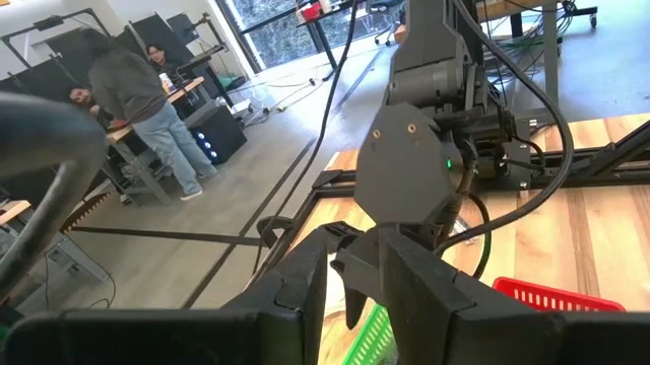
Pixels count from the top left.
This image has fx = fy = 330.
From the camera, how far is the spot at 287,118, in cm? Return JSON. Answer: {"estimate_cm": 408.2}
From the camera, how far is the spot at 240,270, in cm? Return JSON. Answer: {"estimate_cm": 210.6}
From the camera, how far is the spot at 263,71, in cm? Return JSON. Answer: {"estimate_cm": 565.1}
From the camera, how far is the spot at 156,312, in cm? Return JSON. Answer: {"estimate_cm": 3.4}
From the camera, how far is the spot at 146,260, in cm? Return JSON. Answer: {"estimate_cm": 270.4}
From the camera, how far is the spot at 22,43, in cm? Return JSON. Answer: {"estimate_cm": 358.3}
